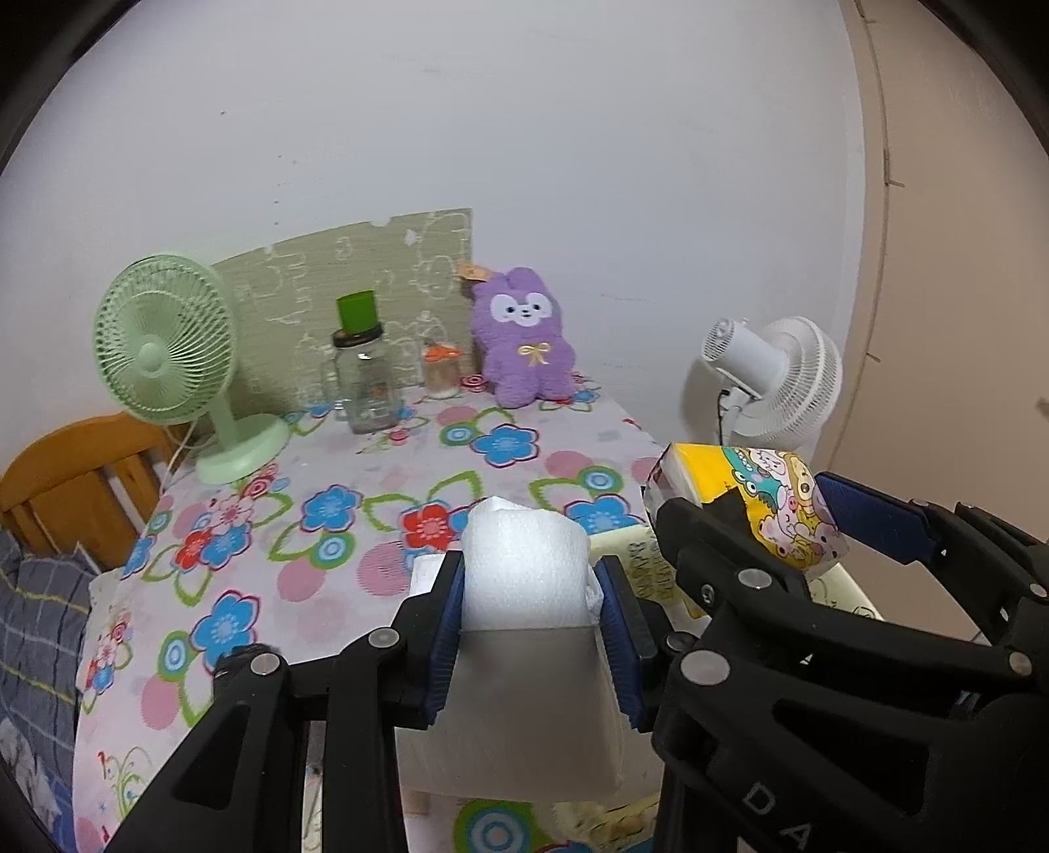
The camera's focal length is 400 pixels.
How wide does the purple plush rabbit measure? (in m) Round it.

0.12

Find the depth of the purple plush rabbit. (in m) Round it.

0.55

